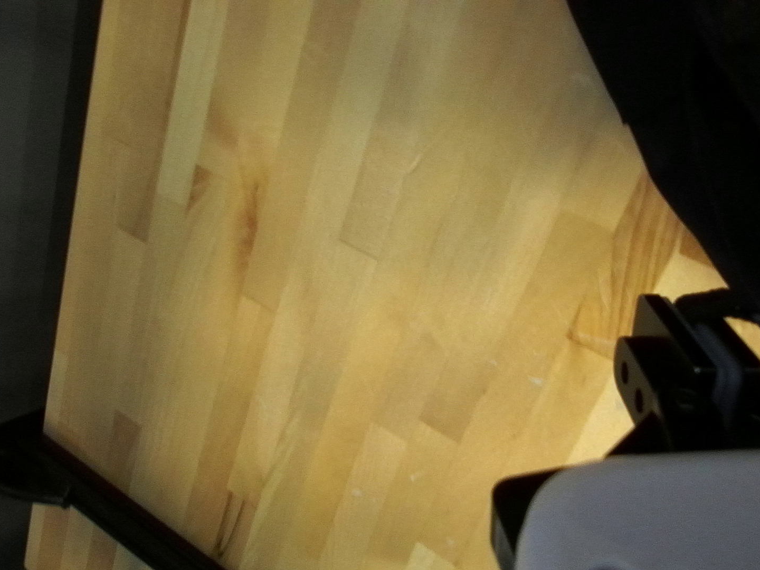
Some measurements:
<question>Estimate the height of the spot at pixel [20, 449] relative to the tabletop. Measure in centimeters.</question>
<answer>Its height is 2.1 cm.</answer>
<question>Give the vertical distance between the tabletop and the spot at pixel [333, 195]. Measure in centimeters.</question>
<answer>It's 0.0 cm up.</answer>
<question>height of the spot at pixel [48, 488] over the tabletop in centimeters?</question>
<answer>Its height is 3.1 cm.</answer>
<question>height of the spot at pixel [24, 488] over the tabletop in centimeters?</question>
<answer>Its height is 4.0 cm.</answer>
